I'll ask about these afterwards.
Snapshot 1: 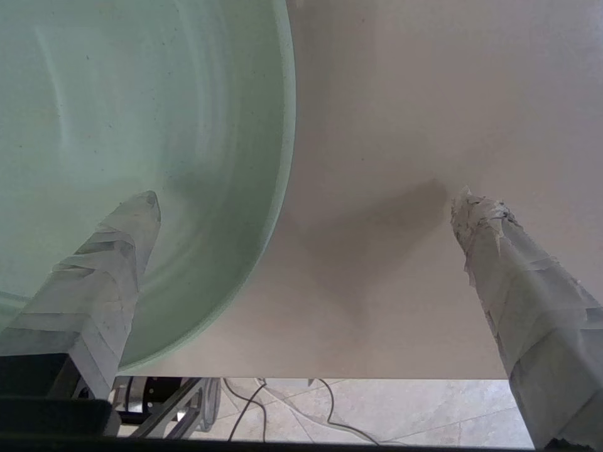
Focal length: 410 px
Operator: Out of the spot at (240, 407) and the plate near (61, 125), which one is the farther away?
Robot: spot at (240, 407)
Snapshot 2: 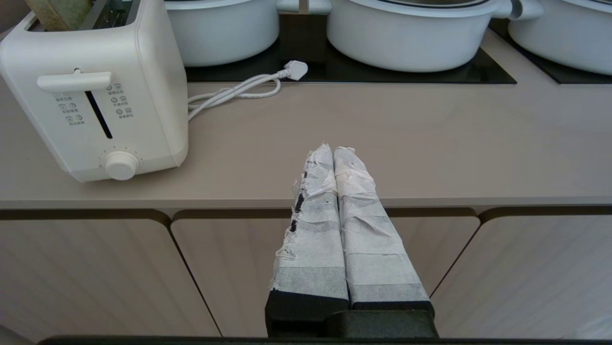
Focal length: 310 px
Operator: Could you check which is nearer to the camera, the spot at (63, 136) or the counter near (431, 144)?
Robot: spot at (63, 136)
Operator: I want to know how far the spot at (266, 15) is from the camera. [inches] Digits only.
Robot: 22.6
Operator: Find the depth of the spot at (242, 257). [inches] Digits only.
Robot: 17.9
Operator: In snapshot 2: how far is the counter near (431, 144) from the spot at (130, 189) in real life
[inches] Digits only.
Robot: 15.9
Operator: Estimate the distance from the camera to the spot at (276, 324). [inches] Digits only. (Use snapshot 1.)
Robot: 6.5
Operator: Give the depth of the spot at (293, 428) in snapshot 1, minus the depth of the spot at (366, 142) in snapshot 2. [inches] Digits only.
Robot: 40.7
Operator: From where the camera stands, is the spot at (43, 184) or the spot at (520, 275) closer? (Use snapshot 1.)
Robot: spot at (520, 275)
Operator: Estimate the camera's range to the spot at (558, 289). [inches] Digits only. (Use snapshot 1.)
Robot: 3.6
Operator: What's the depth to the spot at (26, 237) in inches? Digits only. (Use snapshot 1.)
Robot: 6.0
